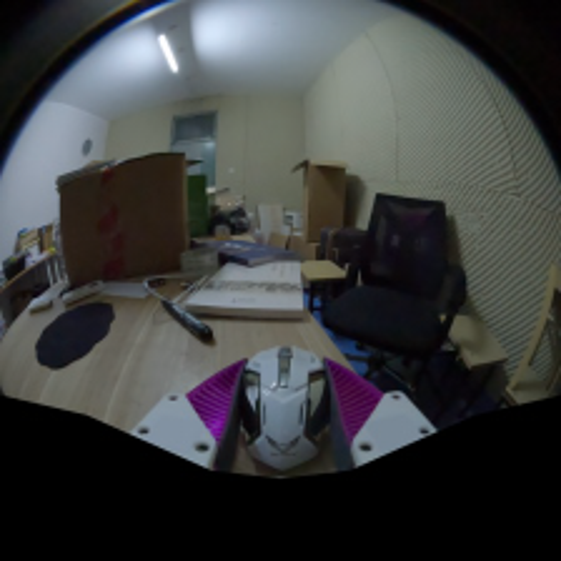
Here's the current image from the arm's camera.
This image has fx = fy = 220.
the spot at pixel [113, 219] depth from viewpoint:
421 mm
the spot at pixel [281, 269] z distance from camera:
470 mm
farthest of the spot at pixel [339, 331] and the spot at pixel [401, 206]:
the spot at pixel [401, 206]
